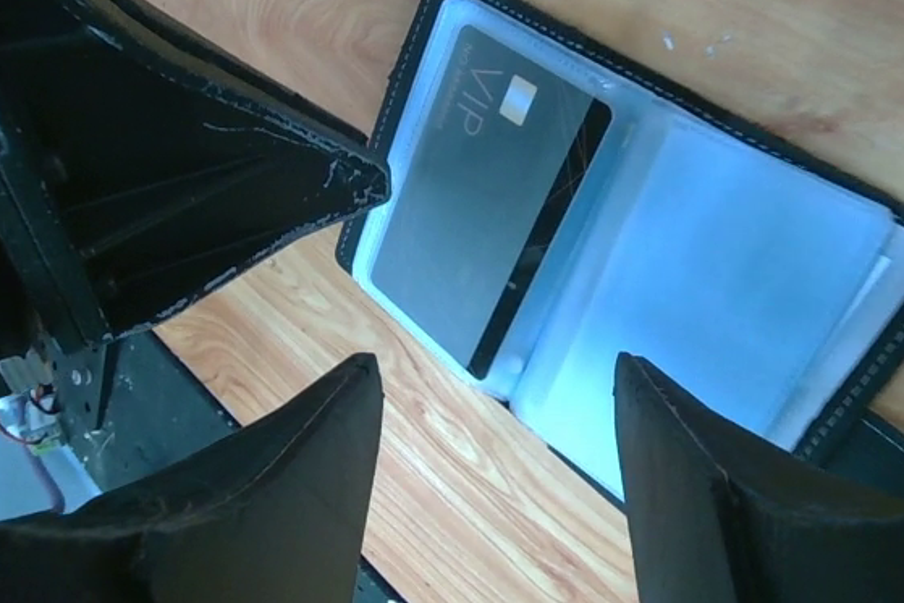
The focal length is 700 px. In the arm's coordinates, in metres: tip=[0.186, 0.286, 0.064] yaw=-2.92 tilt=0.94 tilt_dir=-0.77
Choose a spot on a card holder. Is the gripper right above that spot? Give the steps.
Card holder: pixel (600, 223)
Spot straight below the gripper: (573, 338)
Offset right in the image ≈ 0.008 m
Offset up in the image ≈ 0.031 m
Image right, in the arm's axes = (cos(yaw), sin(yaw)) = (cos(-2.92), sin(-2.92)) = (-0.976, -0.220)
Image up, in the arm's axes = (-sin(yaw), cos(yaw)) = (0.220, -0.976)
Move = offset right × image right + offset up × image up = 0.008 × (-0.976, -0.220) + 0.031 × (0.220, -0.976) = (-0.001, -0.032) m
Goal = tip + move = (0.186, 0.286) + (-0.001, -0.032) = (0.185, 0.254) m
Length of the move = √((-0.001)² + (-0.032)²) = 0.032 m
Lined up (within 0.02 m)? 0.032 ≥ 0.02, so no
